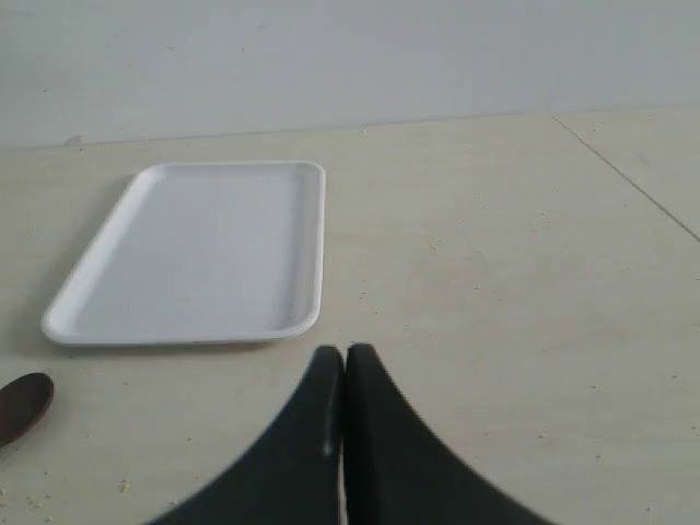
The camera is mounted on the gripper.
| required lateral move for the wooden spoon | left |
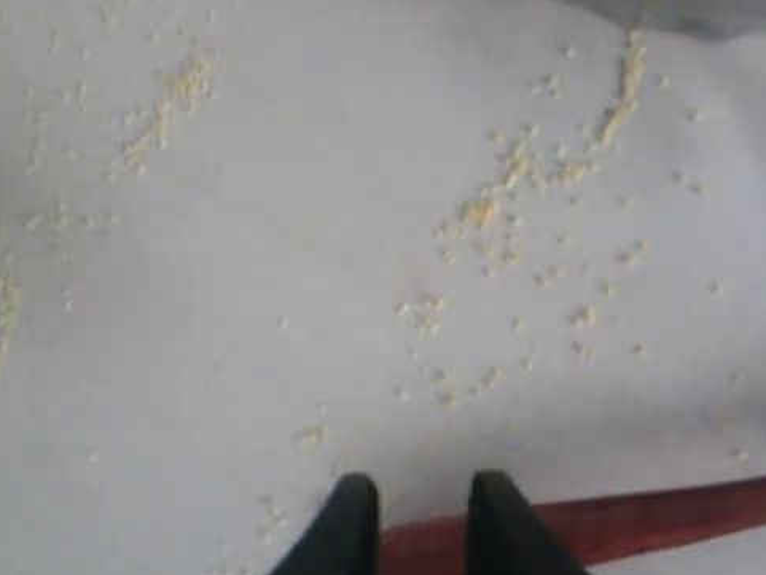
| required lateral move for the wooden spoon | right |
